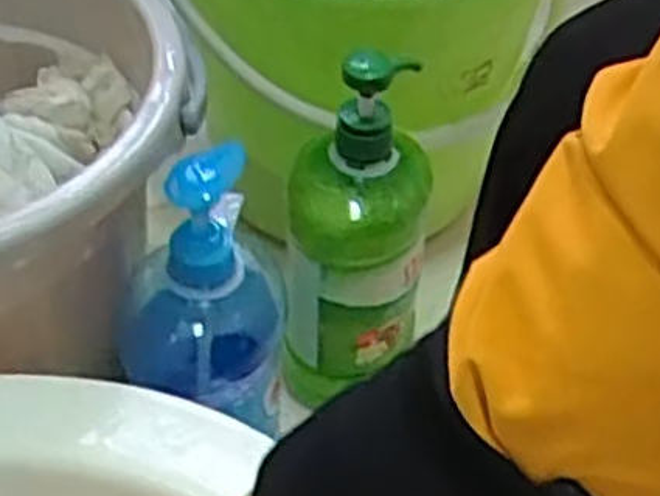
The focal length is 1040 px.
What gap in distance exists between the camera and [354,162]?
2.076ft

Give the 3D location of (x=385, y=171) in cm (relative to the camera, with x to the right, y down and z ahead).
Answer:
(3.5, -4.7, 64.3)

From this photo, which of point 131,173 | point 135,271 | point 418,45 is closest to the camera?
point 131,173

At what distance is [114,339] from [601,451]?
0.392 m

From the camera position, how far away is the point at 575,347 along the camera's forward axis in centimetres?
25.4

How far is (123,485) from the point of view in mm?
482

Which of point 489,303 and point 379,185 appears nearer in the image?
point 489,303

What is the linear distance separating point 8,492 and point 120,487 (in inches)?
2.05

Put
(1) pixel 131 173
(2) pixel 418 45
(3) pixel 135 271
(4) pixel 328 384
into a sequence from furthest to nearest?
(4) pixel 328 384, (2) pixel 418 45, (3) pixel 135 271, (1) pixel 131 173

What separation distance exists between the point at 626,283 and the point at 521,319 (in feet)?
0.104

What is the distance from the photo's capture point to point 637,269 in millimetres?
241

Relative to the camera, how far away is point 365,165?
2.077ft

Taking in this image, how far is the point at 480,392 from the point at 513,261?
36 mm

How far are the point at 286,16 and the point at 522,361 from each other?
411mm

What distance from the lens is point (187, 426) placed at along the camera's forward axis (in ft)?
1.631

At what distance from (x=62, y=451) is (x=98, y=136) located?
0.221m

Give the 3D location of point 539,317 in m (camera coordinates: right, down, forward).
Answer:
(0.053, 0.018, 0.261)

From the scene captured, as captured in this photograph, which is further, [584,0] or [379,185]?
[584,0]

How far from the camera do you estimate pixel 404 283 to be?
2.249 ft

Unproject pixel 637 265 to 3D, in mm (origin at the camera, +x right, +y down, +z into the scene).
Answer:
(72, 4, 241)

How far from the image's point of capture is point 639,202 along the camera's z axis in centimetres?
24.1

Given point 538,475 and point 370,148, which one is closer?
point 538,475

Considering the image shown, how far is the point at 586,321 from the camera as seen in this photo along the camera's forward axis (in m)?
0.252
